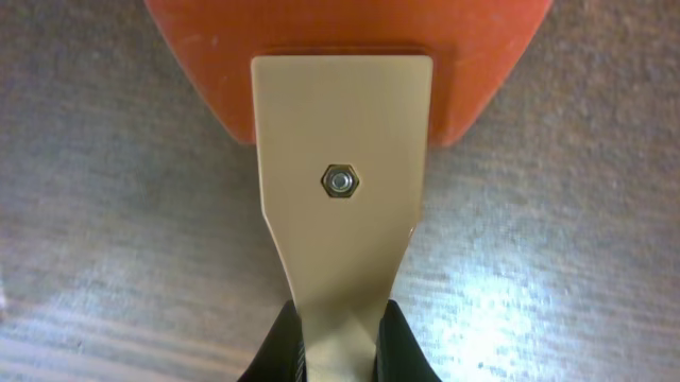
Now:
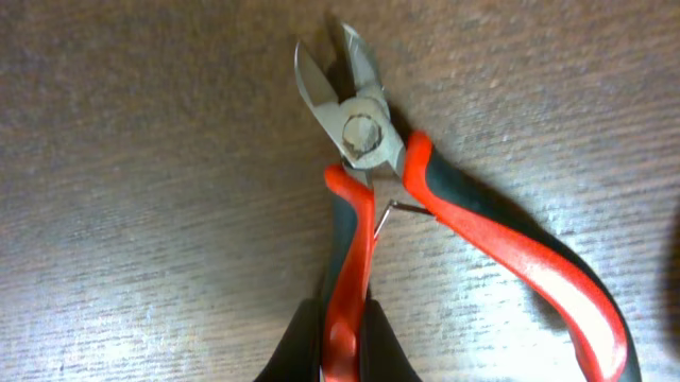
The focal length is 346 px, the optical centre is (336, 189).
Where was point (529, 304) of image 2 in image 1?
out of view
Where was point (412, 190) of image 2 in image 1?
out of view
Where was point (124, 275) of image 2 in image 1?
[636, 309]
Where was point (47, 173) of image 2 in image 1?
[667, 193]
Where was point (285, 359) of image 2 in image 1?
on the gripper
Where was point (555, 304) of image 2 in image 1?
out of view
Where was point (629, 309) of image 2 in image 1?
out of view
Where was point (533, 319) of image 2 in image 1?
out of view
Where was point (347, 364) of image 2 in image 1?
moved
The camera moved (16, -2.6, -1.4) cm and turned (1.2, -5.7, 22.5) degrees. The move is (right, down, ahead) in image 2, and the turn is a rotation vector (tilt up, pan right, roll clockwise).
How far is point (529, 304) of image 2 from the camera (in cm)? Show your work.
Same point in image 1: out of view, so can't triangulate
Estimated depth ≈ 9.6 cm
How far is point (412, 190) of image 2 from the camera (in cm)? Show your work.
Same point in image 1: out of view, so can't triangulate
Estimated depth ≈ 7.8 cm
